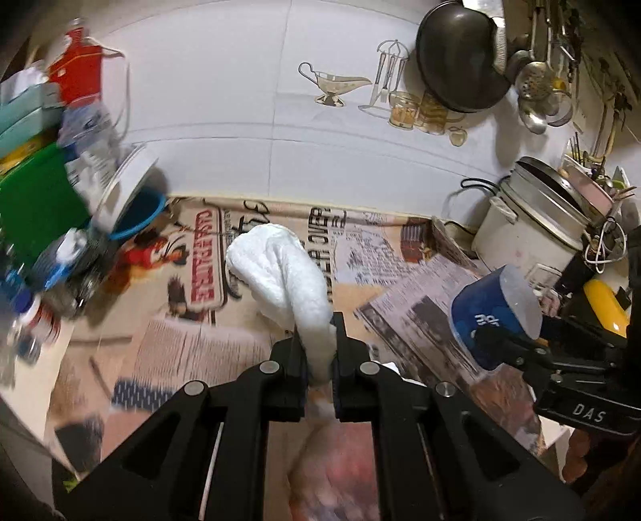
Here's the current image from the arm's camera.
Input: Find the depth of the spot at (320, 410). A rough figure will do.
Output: It's about 10 in away.
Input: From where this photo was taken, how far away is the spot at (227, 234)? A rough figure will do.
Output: Close to 17 in.
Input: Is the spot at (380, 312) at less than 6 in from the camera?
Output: no
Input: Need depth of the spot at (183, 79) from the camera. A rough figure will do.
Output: It's 12 in away.
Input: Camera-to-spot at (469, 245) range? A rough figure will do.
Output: It's roughly 21 in from the lens.
